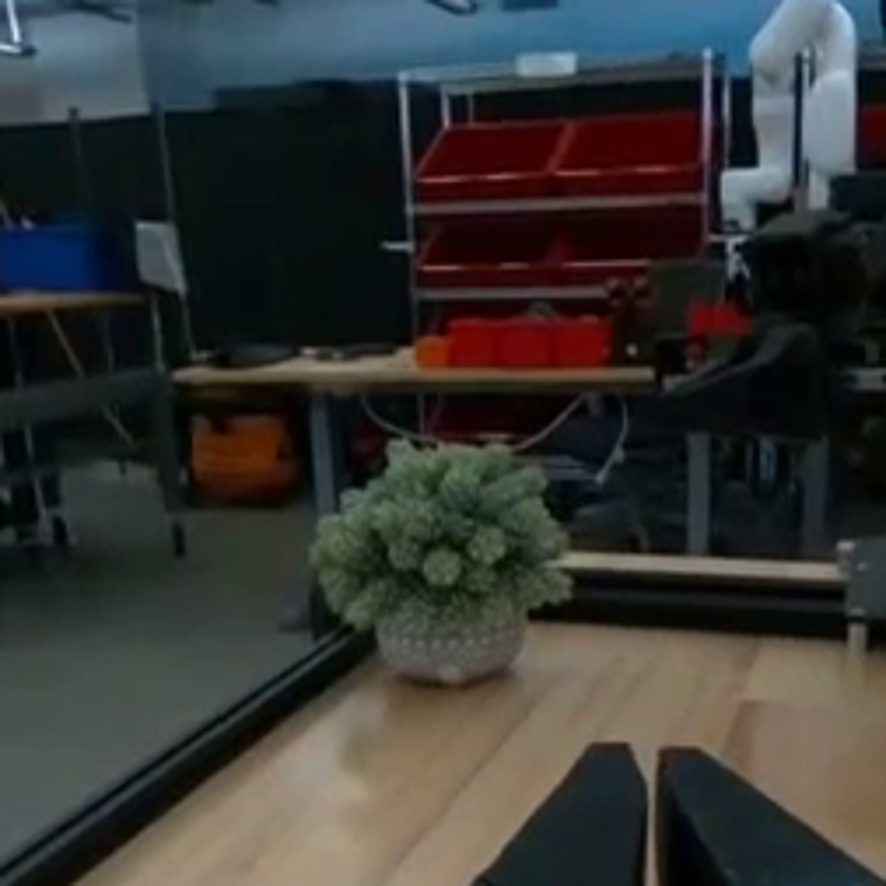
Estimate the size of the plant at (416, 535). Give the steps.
True span ≈ 14.4 cm
Opposite edges: (316, 535), (562, 535)
Span in the image = 562 − 316 = 246 px
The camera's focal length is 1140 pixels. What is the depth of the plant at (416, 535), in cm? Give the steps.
Distance = focal length × true span ÷ span in the image = 1140 × 14.4 ÷ 246 = 66.7 cm
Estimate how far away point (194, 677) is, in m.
3.305
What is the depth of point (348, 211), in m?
4.678
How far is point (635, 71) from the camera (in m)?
4.503
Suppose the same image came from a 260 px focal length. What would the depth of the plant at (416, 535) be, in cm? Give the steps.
Distance = focal length × true span ÷ span in the image = 260 × 14.4 ÷ 246 = 15.2 cm
